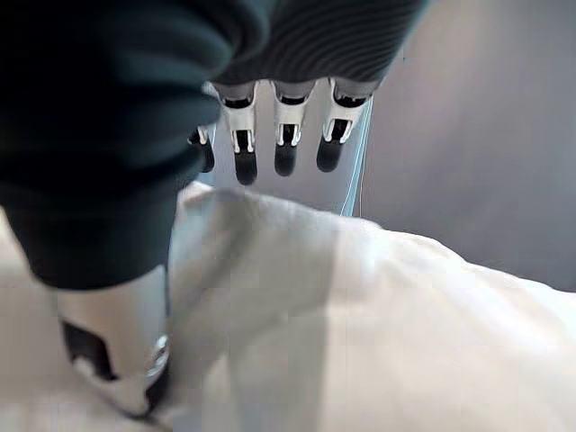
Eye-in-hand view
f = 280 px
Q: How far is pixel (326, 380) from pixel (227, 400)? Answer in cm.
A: It's about 4.4 cm.
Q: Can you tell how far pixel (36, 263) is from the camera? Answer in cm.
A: It's about 6.4 cm away.
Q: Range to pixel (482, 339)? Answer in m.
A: It's 0.157 m away.
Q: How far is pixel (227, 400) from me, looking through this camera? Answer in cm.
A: 11.7 cm from the camera.
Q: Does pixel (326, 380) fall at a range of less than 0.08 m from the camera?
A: nope
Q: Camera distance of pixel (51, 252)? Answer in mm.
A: Around 62 mm.
